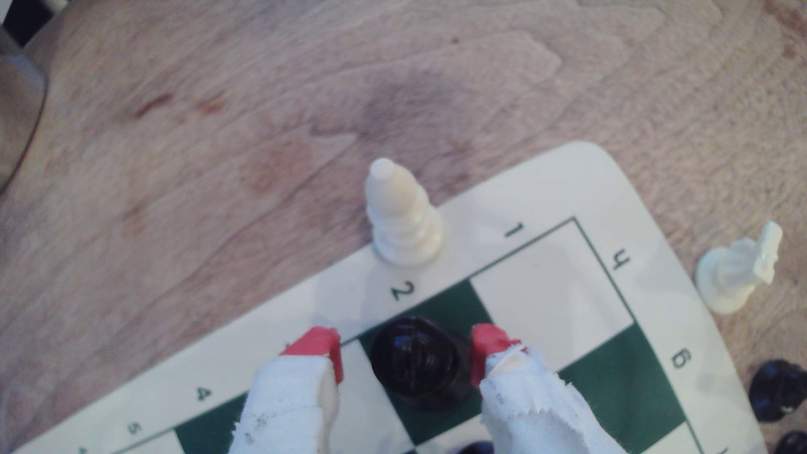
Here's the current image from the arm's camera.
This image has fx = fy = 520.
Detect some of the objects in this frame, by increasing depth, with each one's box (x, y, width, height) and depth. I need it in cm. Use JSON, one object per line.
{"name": "black chess piece", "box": [749, 359, 58, 63], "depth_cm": 11.5}
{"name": "white chess knight", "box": [695, 221, 88, 93], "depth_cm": 12.8}
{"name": "white chess knight", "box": [365, 158, 79, 108], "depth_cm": 13.9}
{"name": "green white chess board", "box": [18, 143, 748, 311], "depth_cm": 15.2}

